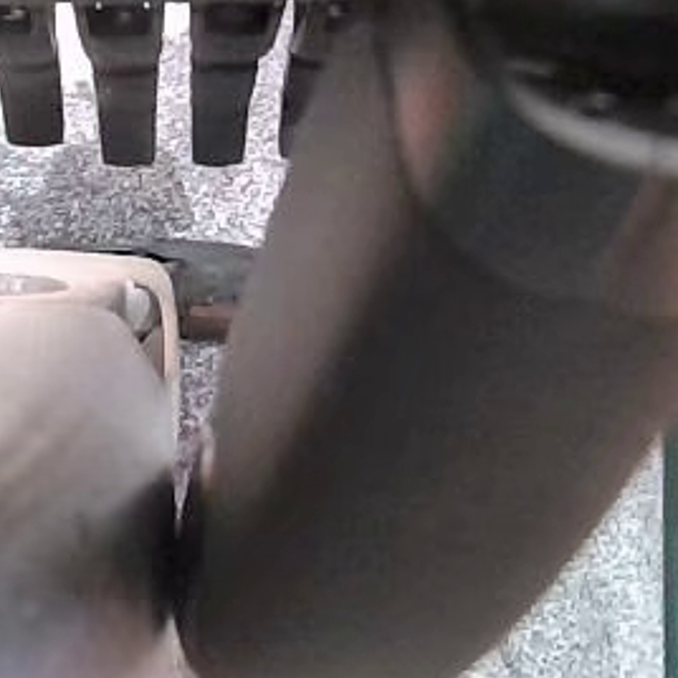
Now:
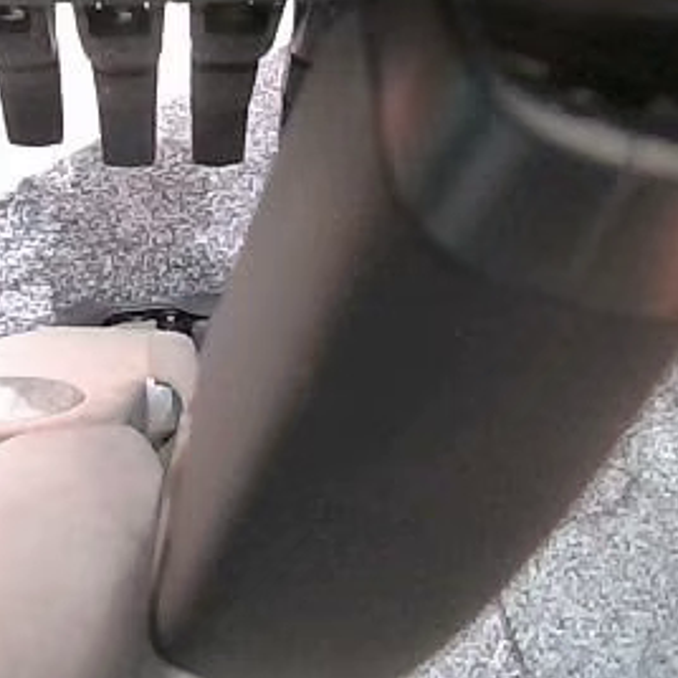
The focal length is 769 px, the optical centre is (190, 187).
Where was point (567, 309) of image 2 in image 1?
on the gripper
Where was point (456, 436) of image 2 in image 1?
on the gripper
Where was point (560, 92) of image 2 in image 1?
on the gripper
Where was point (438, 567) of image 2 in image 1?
on the gripper
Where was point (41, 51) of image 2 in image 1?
on the gripper
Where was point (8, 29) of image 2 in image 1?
on the gripper
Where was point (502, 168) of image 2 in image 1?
on the gripper
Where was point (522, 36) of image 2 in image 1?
on the gripper
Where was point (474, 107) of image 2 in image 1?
on the gripper
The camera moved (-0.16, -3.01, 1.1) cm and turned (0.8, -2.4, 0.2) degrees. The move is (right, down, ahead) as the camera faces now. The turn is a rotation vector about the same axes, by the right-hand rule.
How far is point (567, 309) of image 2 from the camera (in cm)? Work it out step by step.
Same point in image 1: it moves with the camera, so can't triangulate
Depth by eye ≈ 5.1 cm
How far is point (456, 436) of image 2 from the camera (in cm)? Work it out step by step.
Same point in image 1: it moves with the camera, so can't triangulate
Depth by eye ≈ 5.8 cm
